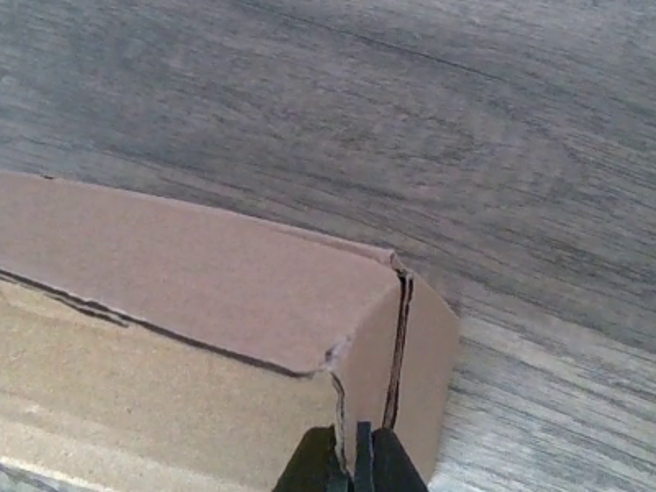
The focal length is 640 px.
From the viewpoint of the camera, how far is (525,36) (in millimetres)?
204

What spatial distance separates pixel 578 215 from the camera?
7.54 inches

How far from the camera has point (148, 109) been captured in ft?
0.782

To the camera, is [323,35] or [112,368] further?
[323,35]

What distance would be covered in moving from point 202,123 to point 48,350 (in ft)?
0.416

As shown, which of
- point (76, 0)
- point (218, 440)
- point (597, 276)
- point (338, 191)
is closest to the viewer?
point (218, 440)

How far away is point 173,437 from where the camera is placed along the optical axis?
0.110 meters

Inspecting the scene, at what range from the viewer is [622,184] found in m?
0.189

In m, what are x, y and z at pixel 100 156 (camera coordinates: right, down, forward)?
(-0.085, -0.034, 0.241)

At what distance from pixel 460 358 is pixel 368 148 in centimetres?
7.4

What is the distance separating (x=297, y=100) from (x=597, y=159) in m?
0.100

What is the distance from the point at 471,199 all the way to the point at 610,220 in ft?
0.137

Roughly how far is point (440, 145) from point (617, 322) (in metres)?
0.076

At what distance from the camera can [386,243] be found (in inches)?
8.11

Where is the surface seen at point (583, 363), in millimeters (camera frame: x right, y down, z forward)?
(74, 34, 185)

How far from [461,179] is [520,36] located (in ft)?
0.166

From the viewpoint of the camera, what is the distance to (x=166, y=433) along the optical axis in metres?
0.110

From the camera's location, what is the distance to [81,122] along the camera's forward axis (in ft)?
0.806

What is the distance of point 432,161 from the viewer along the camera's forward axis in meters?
0.206

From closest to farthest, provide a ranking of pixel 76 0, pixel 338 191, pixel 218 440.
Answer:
1. pixel 218 440
2. pixel 338 191
3. pixel 76 0

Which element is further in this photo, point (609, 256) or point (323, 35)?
point (323, 35)

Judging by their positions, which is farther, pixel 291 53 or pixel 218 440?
pixel 291 53

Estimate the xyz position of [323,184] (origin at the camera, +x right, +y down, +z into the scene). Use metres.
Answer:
(-0.001, -0.021, 0.215)
